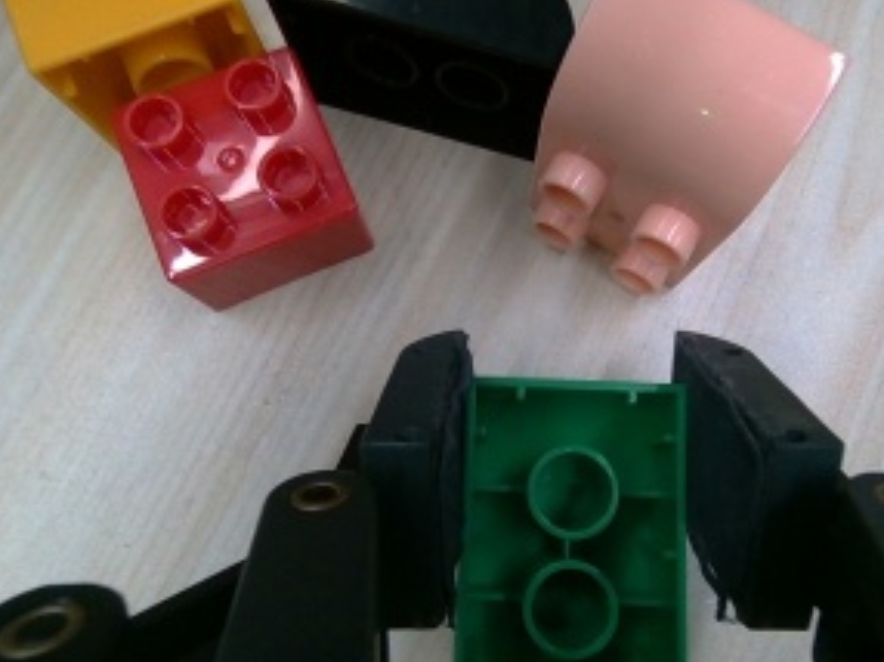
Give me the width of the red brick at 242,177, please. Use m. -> I'd put it at 0.031 metres.
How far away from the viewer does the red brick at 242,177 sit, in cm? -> It's 10.7 centimetres away.
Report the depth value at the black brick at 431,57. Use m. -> About 0.107 metres.
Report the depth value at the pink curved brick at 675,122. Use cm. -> I'd say 8.7 centimetres.
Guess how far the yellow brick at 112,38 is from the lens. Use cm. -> The yellow brick at 112,38 sits about 9.8 centimetres away.
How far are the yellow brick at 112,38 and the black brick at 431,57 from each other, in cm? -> Just about 4.7 centimetres.
